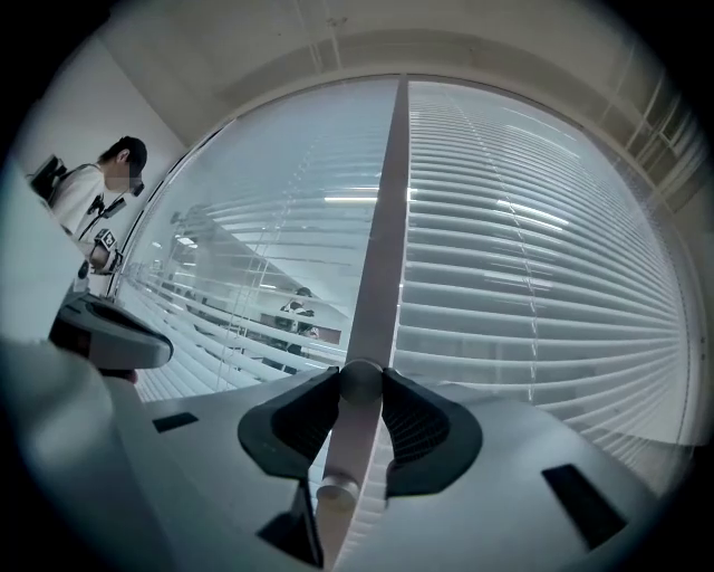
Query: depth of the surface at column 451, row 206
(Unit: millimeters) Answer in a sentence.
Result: The surface at column 451, row 206 lies at roughly 163 mm from the camera.
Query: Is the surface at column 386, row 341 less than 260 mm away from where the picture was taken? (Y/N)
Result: Y
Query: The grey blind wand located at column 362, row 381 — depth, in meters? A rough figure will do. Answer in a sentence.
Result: From the viewpoint of this photo, the grey blind wand located at column 362, row 381 is 0.11 m away.
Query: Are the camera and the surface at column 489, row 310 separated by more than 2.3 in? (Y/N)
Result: Y
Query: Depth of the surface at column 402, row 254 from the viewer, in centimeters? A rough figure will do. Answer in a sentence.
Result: The z-distance from the camera to the surface at column 402, row 254 is 14 cm.
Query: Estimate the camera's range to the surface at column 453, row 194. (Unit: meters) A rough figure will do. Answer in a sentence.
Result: From the lens, the surface at column 453, row 194 is about 0.17 m away.
